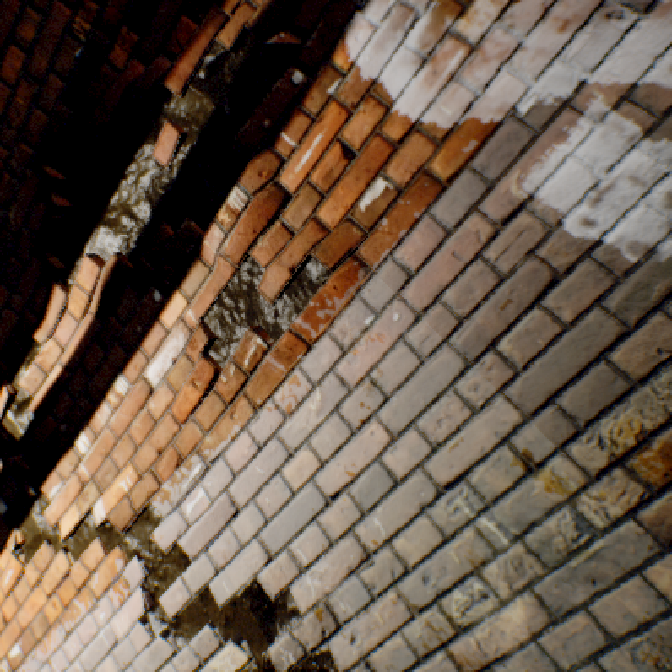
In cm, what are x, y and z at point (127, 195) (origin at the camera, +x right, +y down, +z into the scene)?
(-80, -54, 194)

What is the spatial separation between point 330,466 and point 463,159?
986 mm

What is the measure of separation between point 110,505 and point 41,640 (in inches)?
37.7

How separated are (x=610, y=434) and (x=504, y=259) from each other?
47 centimetres

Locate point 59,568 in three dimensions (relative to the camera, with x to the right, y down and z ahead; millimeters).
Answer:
(-1250, 1036, 2381)

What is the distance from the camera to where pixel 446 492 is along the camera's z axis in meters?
1.58

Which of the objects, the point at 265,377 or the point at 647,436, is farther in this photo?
the point at 265,377

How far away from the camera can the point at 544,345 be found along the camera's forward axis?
1434mm

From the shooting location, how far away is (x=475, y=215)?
148 centimetres

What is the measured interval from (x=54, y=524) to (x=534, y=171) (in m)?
2.37

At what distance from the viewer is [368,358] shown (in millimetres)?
1648

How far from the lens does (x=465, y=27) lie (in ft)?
4.69

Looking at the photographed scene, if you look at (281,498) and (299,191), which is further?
(281,498)

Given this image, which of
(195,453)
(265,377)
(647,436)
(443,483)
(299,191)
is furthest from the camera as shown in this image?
(195,453)

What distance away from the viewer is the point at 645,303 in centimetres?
133

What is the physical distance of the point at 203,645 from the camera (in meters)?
2.02

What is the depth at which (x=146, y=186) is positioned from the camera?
1.90 meters

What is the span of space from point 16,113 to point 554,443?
219cm

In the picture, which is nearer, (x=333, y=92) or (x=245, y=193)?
(x=333, y=92)

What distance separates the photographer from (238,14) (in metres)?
1.65

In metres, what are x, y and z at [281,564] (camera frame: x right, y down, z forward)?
(-0.19, 0.74, 1.84)

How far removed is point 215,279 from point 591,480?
4.05 ft

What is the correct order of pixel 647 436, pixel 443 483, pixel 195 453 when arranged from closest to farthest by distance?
pixel 647 436, pixel 443 483, pixel 195 453
